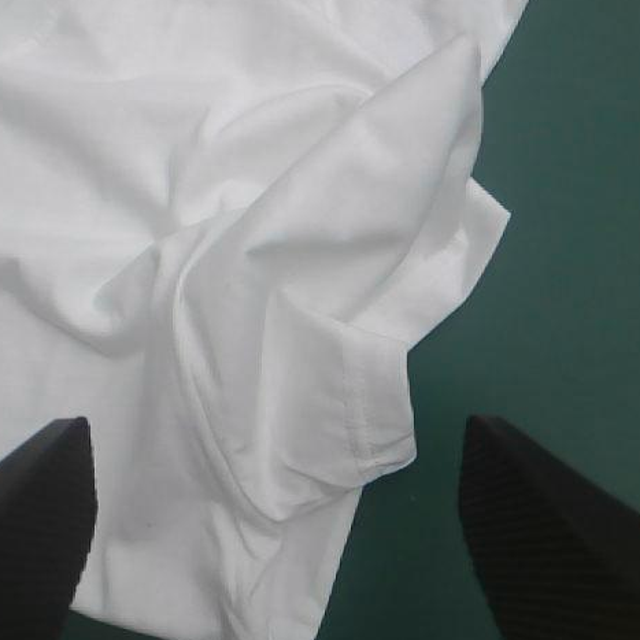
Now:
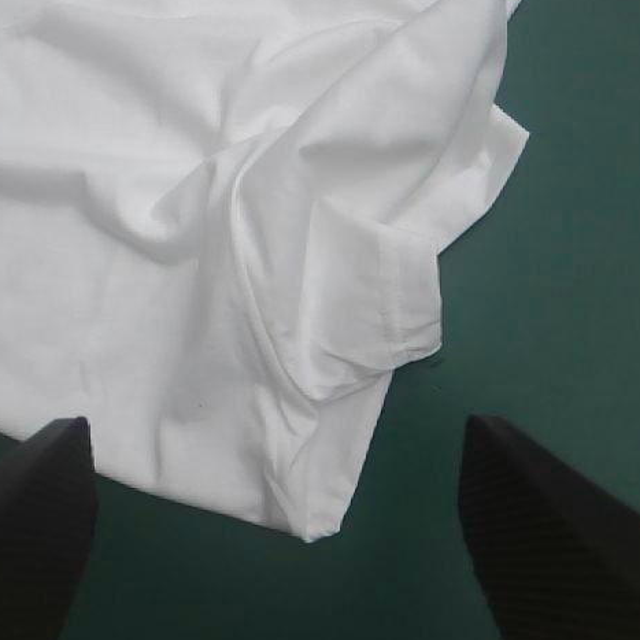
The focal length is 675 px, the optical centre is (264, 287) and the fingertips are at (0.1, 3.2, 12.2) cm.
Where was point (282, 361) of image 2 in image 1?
[238, 479]
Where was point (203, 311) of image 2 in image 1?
[149, 420]
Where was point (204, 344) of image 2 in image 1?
[151, 458]
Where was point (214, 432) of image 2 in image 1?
[166, 552]
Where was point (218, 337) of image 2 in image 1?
[166, 452]
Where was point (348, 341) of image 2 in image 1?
[311, 456]
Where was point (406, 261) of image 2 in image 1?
[373, 370]
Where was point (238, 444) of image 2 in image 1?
[193, 566]
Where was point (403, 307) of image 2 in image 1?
[371, 421]
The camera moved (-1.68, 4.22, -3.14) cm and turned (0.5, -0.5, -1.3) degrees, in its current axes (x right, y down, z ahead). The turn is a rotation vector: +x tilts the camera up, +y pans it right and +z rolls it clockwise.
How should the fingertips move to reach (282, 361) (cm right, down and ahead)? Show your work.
Match in image 1: (238, 479)
Lens distortion: small
With the camera's turn undone = (238, 479) rotated by (-0.5, 0.5, 1.3) degrees = (239, 485)
Disparity in y = 485 − 361 = 124 px
Pixels from centre = 485 − 287 = 198 px
Depth = (focal length × move down − pixels from centre × move ahead) ÷ disparity = (675 × 4.22 − 198 × (-3.14)) ÷ 124 = (2848.5 − (-621.72)) ÷ 124 = 3470.22 ÷ 124 = 28.0 cm
Right of the camera = (x − centre x) × depth ÷ focal length = (282 − 264) × 28.0 ÷ 675 = 0.7 cm
Down from the camera = (y − centre y) × depth ÷ focal length = (361 − 287) × 28.0 ÷ 675 = 3.1 cm
From the fingertips = (right, down, depth) − fingertips = (0.7, 3.1, 28.0) − (0.1, 3.2, 12.2) = (0.6, -0.1, 15.8) cm
Would the fingertips close on that exact spot? no
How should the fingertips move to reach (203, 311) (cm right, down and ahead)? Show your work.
Match in image 1: (149, 420)
Lens distortion: small
With the camera's turn undone = (149, 420) rotated by (-0.5, 0.5, 1.3) degrees = (152, 423)
Disparity in y = 423 − 311 = 112 px
Pixels from centre = 423 − 287 = 136 px
Depth = (focal length × move down − pixels from centre × move ahead) ÷ disparity = (675 × 4.22 − 136 × (-3.14)) ÷ 112 = (2848.5 − (-427.04)) ÷ 112 = 3275.54 ÷ 112 = 29.2 cm
Right of the camera = (x − centre x) × depth ÷ focal length = (203 − 264) × 29.2 ÷ 675 = -2.6 cm
Down from the camera = (y − centre y) × depth ÷ focal length = (311 − 287) × 29.2 ÷ 675 = 1.0 cm
From the fingertips = (right, down, depth) − fingertips = (-2.6, 1.0, 29.2) − (0.1, 3.2, 12.2) = (-2.7, -2.2, 17.0) cm
Would the fingertips close on that exact spot? no
